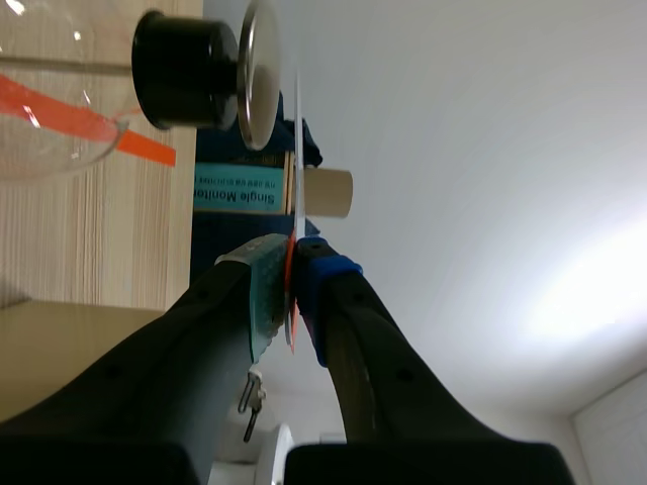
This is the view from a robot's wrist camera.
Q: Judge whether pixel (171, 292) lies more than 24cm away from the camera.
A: Yes.
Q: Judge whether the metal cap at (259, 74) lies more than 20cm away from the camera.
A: No.
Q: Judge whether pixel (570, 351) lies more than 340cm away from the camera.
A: No.
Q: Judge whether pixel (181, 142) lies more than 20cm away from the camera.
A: Yes.
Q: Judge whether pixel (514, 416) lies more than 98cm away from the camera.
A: Yes.
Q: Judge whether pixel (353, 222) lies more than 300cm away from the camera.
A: No.
